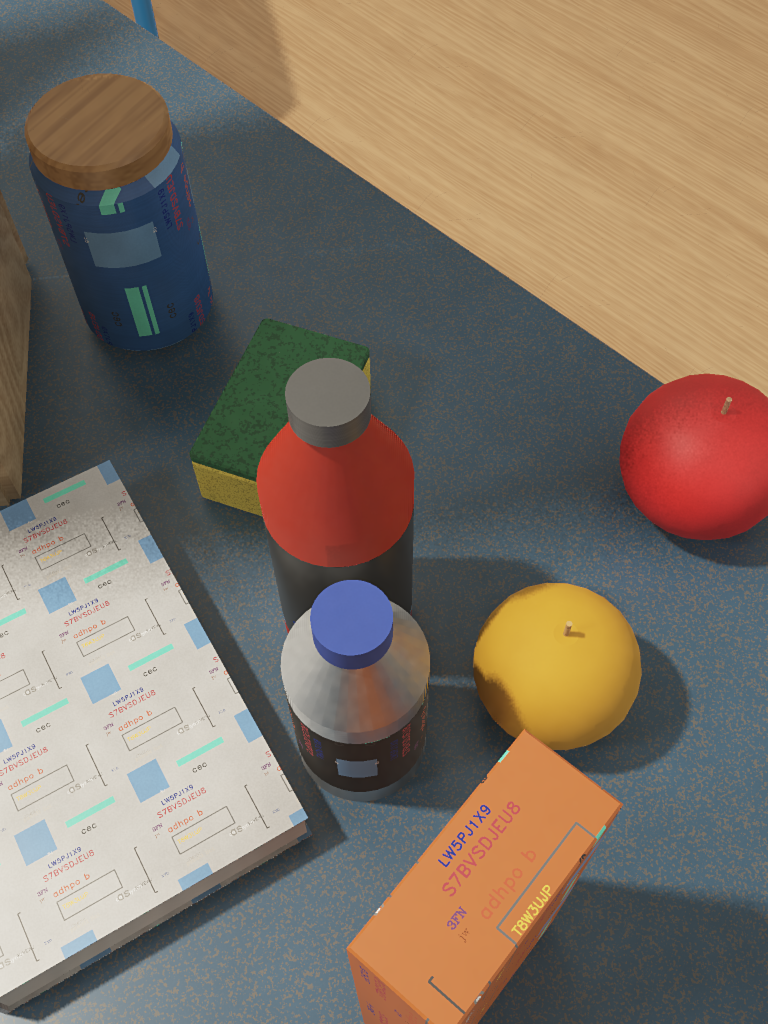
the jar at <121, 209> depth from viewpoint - 54 cm
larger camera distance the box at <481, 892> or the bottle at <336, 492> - the bottle
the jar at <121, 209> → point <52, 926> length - 32 cm
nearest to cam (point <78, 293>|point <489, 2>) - point <78, 293>
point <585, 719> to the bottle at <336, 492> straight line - 15 cm
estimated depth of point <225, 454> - 55 cm
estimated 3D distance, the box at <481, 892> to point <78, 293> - 42 cm
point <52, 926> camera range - 45 cm
